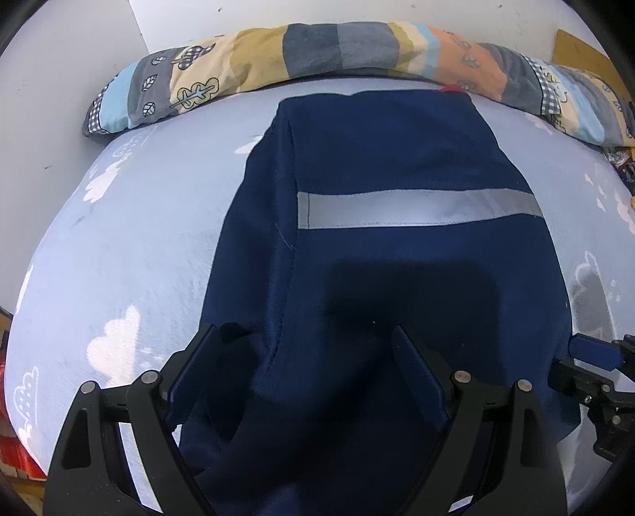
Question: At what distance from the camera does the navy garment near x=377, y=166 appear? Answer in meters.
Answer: 0.136 m

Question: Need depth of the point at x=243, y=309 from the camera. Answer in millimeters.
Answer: 111 mm

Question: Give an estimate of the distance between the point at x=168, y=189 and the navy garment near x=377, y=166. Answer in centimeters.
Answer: 25.8 cm

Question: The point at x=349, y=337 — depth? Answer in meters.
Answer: 0.099 m

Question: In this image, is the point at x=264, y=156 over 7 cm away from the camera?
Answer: yes

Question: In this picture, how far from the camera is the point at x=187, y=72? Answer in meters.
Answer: 0.357 m

